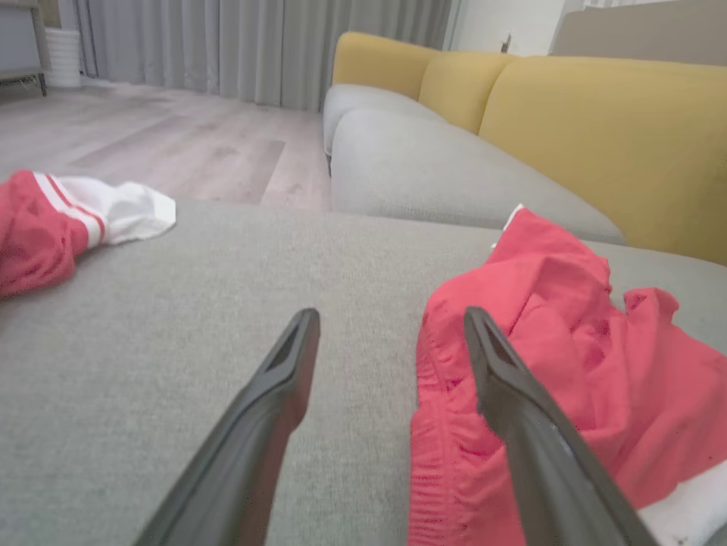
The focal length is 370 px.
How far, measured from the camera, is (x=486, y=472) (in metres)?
0.13

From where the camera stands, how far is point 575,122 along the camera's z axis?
99.6 cm

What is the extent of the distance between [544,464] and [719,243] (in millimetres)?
909

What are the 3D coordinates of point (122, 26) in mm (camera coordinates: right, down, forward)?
(-1934, -1982, 3091)

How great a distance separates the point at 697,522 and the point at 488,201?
0.59 metres

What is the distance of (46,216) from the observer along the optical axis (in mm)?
265

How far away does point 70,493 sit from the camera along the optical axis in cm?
14.6

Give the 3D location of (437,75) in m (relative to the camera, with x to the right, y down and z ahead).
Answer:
(0.454, -1.208, 2.278)

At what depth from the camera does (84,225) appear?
0.28 m

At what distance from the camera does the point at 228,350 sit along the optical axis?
21.8 centimetres

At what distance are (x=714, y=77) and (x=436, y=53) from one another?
223.5cm

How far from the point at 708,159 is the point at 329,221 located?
726 millimetres

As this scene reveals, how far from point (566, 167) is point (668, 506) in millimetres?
1028

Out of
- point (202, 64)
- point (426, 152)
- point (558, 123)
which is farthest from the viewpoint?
point (202, 64)

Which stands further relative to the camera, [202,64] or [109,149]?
[202,64]

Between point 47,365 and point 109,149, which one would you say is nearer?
point 47,365

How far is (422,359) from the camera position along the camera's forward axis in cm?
21.8

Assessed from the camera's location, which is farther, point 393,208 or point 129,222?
point 393,208

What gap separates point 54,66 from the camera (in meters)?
2.49

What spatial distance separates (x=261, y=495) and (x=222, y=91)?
390.5 centimetres

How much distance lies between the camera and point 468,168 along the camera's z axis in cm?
81.1

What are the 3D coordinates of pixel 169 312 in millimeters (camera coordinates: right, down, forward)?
(-121, 25, 239)

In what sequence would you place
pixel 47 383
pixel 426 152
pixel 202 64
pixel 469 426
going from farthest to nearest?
1. pixel 202 64
2. pixel 426 152
3. pixel 47 383
4. pixel 469 426
